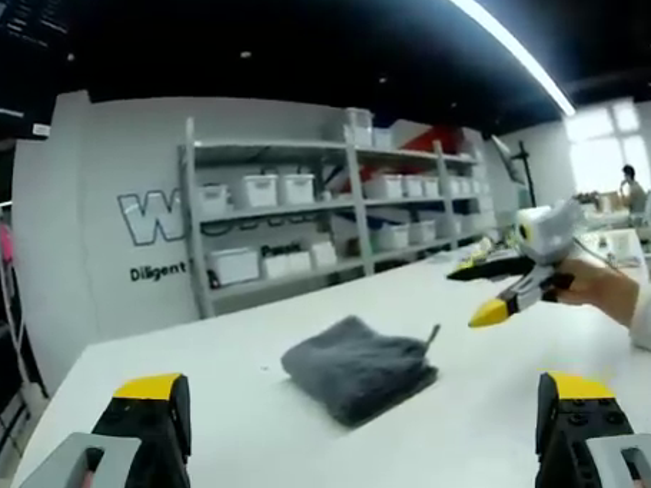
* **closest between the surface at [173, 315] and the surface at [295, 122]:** The surface at [173, 315].
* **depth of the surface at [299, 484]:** 0.2 m.
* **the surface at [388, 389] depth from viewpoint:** 0.3 m.
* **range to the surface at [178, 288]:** 2.5 m.
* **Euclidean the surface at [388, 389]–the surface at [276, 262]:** 2.4 m.
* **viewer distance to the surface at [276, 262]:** 2.7 m.
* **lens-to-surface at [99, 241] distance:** 2.1 m.
